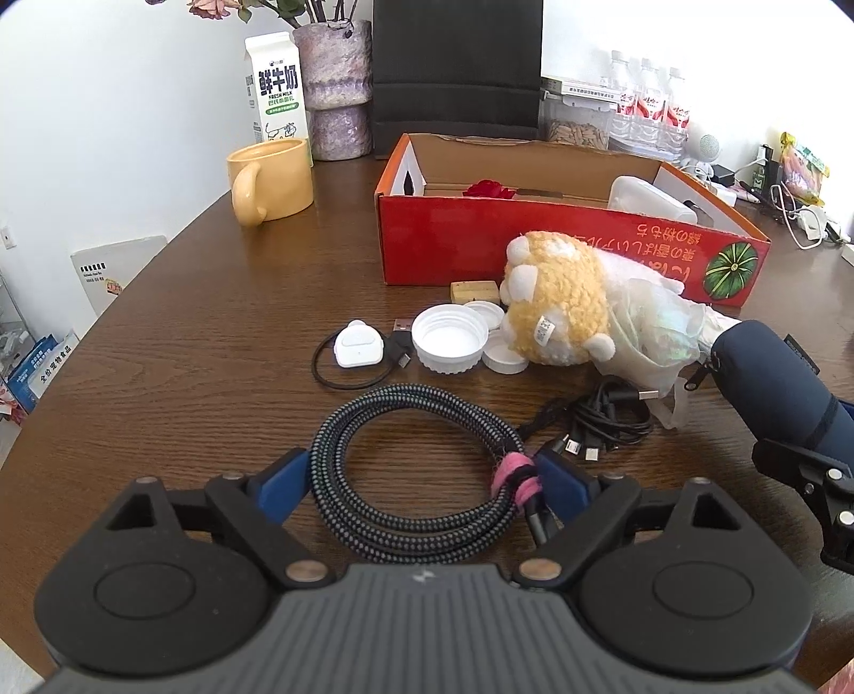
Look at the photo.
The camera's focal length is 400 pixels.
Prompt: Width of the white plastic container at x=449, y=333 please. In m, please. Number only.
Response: 0.039

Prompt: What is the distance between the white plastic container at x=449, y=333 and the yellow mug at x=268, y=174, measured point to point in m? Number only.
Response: 0.292

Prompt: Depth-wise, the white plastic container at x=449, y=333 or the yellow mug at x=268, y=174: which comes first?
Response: white plastic container

